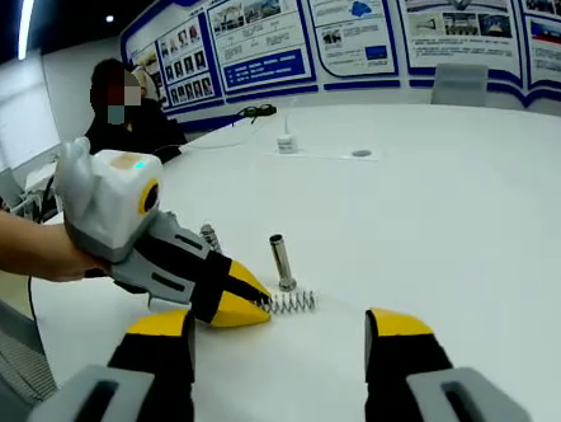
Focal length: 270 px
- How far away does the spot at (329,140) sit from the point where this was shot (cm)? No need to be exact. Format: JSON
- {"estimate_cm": 63}
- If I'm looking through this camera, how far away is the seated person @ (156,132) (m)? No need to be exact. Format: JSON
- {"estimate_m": 0.77}
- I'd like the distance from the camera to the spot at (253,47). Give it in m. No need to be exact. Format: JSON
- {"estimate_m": 2.33}
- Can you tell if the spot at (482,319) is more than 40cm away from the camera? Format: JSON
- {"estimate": false}
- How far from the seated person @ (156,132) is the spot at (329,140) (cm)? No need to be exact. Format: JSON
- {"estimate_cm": 55}
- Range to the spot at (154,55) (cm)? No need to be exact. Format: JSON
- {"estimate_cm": 315}
